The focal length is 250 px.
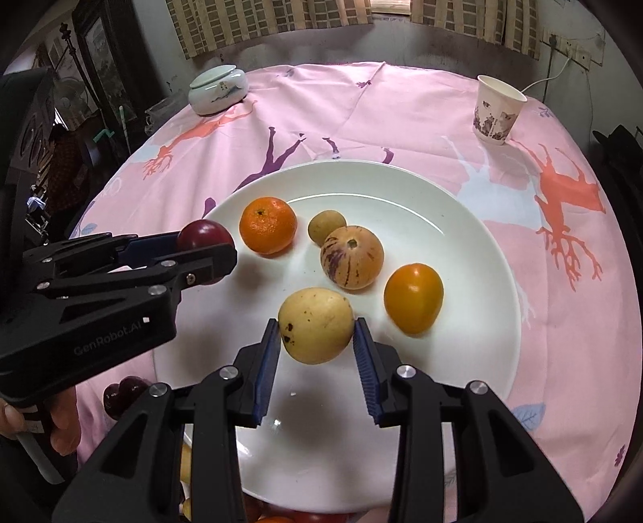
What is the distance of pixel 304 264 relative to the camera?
0.620 ft

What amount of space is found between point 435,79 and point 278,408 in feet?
1.877

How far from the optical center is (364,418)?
12.8cm

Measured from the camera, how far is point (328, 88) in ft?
1.216

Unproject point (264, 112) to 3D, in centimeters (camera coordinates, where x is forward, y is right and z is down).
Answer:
(34.5, -9.2, -24.5)

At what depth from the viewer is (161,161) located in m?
0.346

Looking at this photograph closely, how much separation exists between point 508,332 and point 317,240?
149 mm

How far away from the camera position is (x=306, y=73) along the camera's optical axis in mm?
436

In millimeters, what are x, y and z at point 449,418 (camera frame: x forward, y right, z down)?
(61, 42, 51)

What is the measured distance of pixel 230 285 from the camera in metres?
0.188

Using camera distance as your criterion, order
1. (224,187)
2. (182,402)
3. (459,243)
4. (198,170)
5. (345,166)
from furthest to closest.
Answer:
1. (198,170)
2. (224,187)
3. (345,166)
4. (459,243)
5. (182,402)

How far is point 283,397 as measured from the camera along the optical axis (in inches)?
5.55

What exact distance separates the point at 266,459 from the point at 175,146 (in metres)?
0.481

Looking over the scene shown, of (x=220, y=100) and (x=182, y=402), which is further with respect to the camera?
(x=220, y=100)

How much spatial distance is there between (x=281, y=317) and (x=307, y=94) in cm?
41.7

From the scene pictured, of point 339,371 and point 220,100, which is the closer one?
point 339,371

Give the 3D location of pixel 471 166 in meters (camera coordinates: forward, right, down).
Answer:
(0.225, 0.168, -0.106)

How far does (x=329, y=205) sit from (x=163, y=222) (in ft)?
0.669

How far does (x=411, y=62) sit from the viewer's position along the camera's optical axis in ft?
2.244

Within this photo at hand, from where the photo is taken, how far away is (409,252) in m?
0.179

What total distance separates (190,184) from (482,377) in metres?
0.361

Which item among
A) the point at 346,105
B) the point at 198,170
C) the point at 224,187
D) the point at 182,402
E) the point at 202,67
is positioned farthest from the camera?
the point at 202,67
